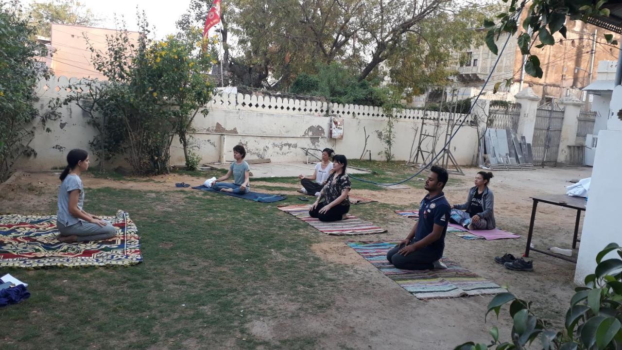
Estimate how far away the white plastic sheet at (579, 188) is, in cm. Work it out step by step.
Edge pixels: (566, 187), (589, 187)
Real span ≈ 30.3 cm
Span in the image = 589 - 566 = 23 px
Focal length ≈ 450 px
Distance from the camera = focal length × real span / span in the image = 450 × 30.3 / 23 = 592.8 cm
